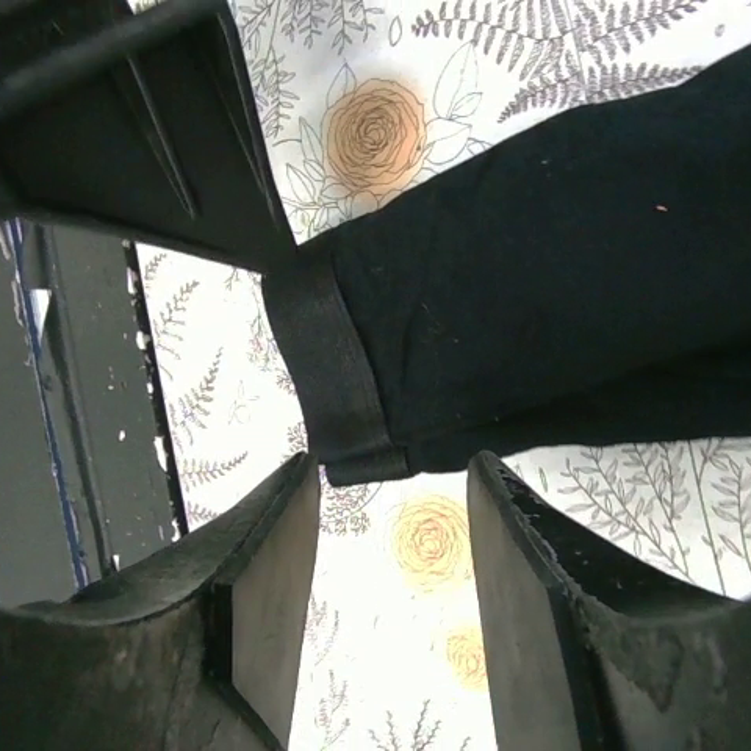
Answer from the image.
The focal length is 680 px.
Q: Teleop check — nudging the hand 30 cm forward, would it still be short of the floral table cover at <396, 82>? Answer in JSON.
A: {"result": false}
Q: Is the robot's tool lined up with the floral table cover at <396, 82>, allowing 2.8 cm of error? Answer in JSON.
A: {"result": true}
